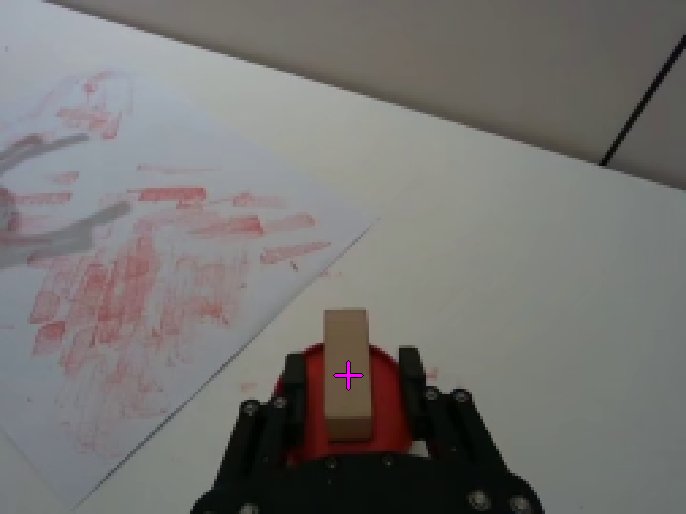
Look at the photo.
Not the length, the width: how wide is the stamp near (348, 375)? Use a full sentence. From the image, the width of the stamp near (348, 375) is estimated at 1.7 cm.
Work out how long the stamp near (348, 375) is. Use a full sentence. The overall length of the stamp near (348, 375) works out to 4.8 cm.
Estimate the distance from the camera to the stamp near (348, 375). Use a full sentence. The distance between the camera and the stamp near (348, 375) comes out to 15.3 cm.
